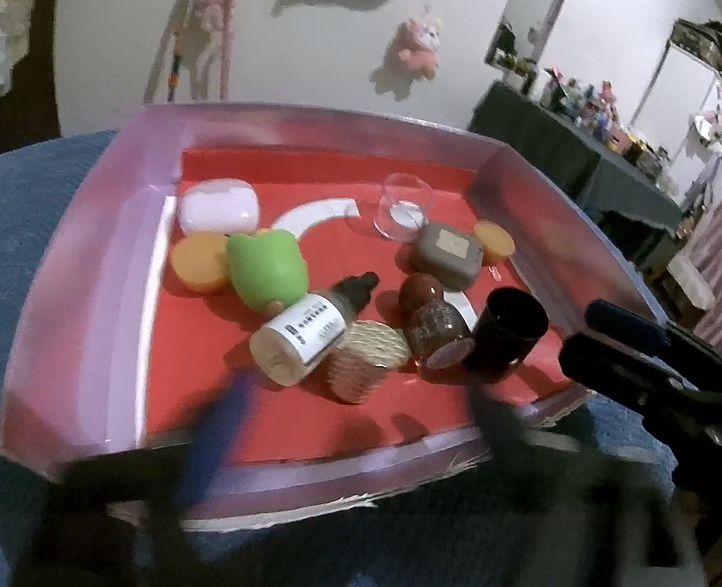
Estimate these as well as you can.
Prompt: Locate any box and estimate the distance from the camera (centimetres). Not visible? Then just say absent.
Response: (90, 286), 11.8 centimetres

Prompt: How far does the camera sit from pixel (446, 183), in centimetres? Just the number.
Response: 29.0

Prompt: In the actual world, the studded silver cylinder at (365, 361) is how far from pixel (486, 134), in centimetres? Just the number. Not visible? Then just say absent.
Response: 146.6

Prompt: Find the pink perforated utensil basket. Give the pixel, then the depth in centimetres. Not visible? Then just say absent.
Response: absent

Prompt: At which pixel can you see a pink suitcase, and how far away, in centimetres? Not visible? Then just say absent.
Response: absent

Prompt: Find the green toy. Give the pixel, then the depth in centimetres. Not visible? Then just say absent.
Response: (265, 270), 14.6 centimetres

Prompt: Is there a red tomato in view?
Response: no

